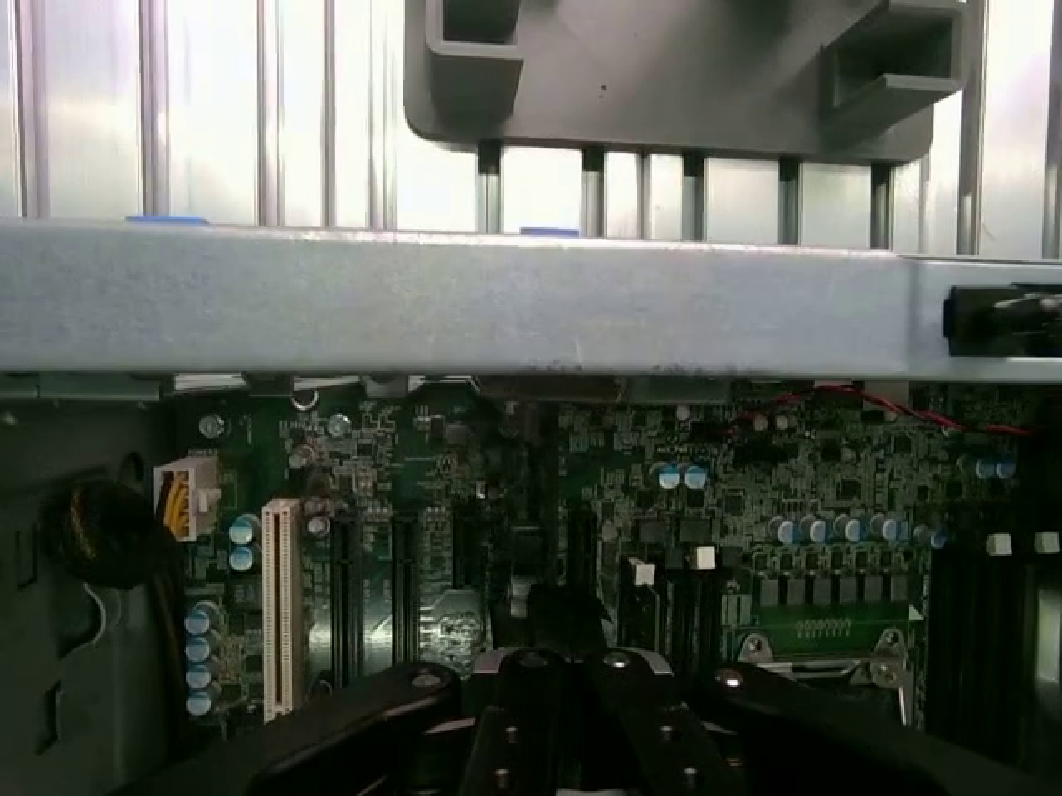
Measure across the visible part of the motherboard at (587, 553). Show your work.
True span ≈ 27.8 cm
Endpoints: (186, 559), (946, 548)
Span in pixels = sqrt((946 - 186)^2 + (559 - 548)^2) = 760 px
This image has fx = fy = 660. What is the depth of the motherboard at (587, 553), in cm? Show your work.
Depth = focal length * true span / span in pixels = 660 * 27.8 / 760 = 24.1 cm
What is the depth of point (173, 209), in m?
0.226
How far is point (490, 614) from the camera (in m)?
0.228
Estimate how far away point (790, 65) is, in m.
0.250
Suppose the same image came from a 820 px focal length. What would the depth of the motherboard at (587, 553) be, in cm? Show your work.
Depth = focal length * true span / span in pixels = 820 * 27.8 / 760 = 30.0 cm
